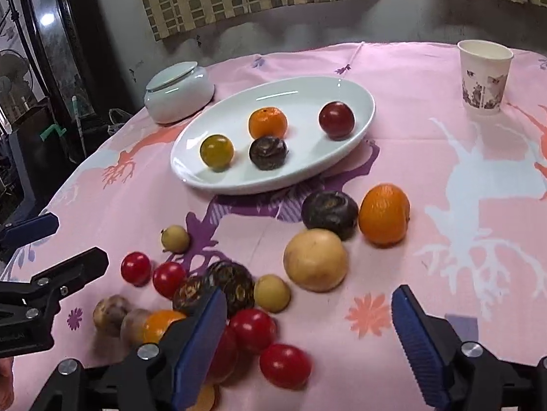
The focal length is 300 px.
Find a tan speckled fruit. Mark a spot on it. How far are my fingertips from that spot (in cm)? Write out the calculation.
Where the fingertips would meet: at (313, 296), depth ≈ 12.9 cm
Tan speckled fruit: at (272, 292), depth ≈ 19.8 cm
Ahead = object depth - fingertip depth = 19.8 - 12.9 = 6.9 cm
Right of the fingertips ≈ -2.7 cm
Down from the fingertips ≈ 1.7 cm
Straight-line distance = √(ahead² + right² + down²) = √(6.9² + (-2.7)² + 1.7²) = 7.6 cm
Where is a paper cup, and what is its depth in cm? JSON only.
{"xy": [486, 61], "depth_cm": 26.2}
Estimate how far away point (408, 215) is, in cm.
21.7
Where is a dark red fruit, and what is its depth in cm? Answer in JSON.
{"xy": [337, 120], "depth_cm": 31.2}
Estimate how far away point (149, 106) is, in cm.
47.1
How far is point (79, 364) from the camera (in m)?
0.06
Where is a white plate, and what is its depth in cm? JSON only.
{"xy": [302, 97], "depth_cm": 41.3}
